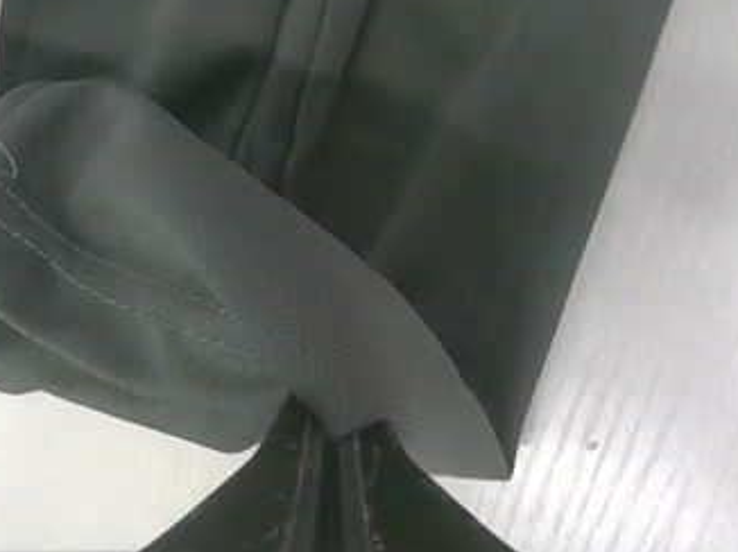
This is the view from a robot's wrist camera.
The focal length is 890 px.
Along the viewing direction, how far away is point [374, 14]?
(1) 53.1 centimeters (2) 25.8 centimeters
(2)
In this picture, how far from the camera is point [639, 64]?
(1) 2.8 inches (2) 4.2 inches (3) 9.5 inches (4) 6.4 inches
(3)
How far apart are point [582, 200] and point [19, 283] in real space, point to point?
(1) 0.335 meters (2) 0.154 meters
(2)
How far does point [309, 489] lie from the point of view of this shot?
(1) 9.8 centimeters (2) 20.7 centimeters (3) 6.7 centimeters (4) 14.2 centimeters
(1)
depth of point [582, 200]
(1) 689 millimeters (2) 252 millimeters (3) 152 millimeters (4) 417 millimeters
(2)
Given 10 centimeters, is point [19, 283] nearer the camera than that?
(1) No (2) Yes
(1)
